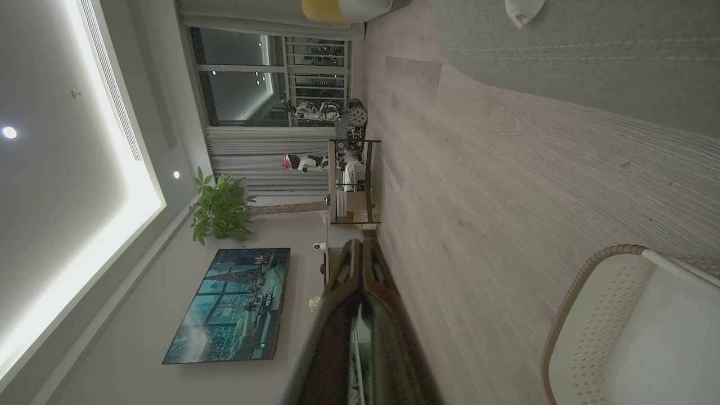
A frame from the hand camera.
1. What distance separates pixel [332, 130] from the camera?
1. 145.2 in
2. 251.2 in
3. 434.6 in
1.
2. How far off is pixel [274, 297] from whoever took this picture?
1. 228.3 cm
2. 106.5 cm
1.
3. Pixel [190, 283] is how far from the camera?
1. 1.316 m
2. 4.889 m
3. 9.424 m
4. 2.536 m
4.
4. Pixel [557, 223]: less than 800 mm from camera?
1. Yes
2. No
1.
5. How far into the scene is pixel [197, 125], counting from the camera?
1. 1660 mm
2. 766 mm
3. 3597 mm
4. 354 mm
3.
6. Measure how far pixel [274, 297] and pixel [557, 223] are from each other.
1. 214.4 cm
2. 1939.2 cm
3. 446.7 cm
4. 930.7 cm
1.
